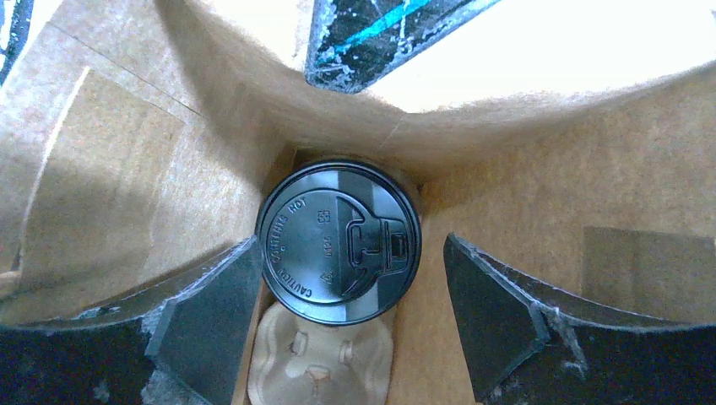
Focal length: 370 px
Please check if the fingers are aligned to the black lid within 3.4 centimetres. (yes/no)

yes

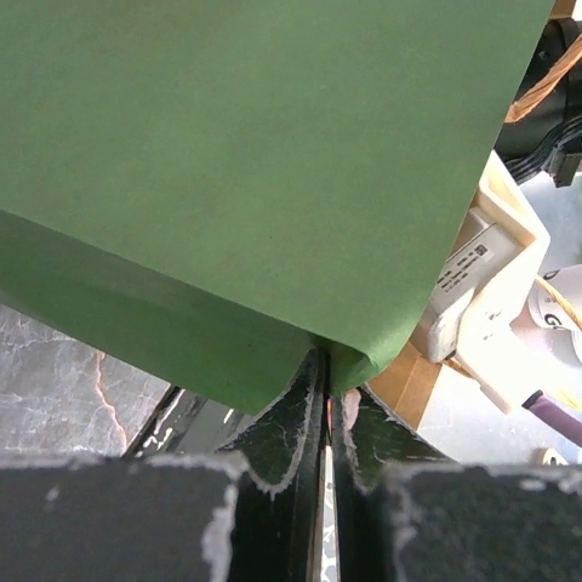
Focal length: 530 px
Please check if the fingers are aligned to the green bag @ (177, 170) within 3.7 centimetres. (yes/no)

no

